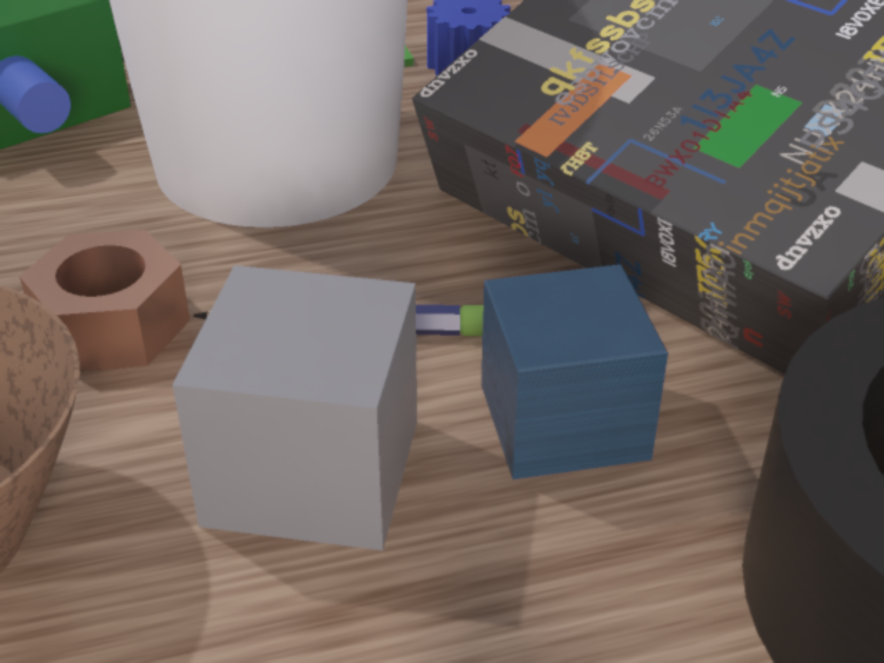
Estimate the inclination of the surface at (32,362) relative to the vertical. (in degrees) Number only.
24
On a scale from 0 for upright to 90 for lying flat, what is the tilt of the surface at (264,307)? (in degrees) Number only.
90
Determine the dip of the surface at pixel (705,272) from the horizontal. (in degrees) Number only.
72
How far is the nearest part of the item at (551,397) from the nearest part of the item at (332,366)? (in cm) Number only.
2
